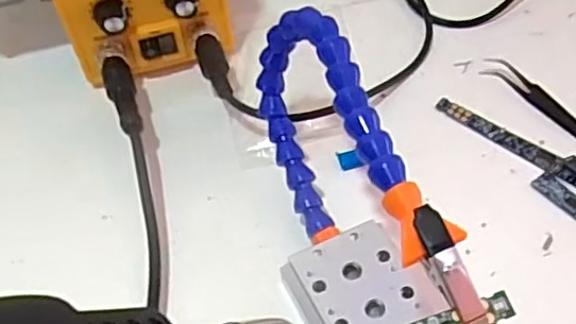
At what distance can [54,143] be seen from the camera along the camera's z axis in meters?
0.42

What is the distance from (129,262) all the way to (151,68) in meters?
0.14

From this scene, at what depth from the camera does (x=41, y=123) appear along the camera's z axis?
17.22 inches

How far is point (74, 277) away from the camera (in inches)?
13.58

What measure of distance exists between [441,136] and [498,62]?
0.07 metres

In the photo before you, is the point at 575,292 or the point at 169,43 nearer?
the point at 575,292

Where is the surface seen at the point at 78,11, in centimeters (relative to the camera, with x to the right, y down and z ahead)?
(-11.6, -8.5, 39.9)

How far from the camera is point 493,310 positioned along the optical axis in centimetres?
22.9

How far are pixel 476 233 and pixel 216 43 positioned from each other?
19.5cm

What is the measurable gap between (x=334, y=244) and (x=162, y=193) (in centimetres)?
11.1

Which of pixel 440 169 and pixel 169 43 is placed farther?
pixel 169 43

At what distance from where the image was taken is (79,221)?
1.247 ft

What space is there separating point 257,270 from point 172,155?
97 millimetres

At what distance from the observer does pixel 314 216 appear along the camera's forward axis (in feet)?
1.16

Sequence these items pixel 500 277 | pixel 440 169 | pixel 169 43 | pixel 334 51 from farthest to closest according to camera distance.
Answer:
pixel 169 43 → pixel 440 169 → pixel 500 277 → pixel 334 51

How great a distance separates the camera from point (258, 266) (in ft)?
1.17

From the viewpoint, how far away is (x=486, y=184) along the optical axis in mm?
381

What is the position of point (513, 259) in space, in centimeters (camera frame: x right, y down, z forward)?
(12.2, 5.3, 35.0)

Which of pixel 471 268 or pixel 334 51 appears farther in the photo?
pixel 471 268

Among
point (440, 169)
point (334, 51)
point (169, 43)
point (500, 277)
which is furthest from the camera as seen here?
point (169, 43)

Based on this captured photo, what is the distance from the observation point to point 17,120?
0.44 meters

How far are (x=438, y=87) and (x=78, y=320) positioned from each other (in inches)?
13.13

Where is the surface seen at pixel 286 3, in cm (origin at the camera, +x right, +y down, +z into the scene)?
(0.0, -11.2, 48.4)
